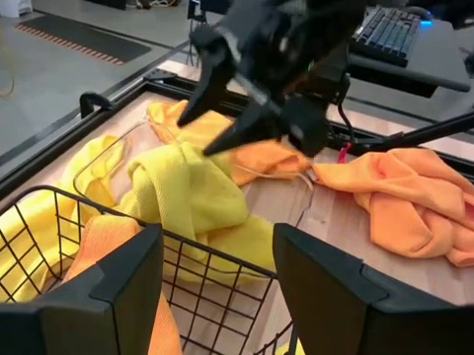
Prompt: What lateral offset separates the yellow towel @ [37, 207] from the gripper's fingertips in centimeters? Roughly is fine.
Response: left: 21

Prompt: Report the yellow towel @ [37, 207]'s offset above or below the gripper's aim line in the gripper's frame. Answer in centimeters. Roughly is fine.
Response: down: 12

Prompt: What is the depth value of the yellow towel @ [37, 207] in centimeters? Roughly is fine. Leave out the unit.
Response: 42

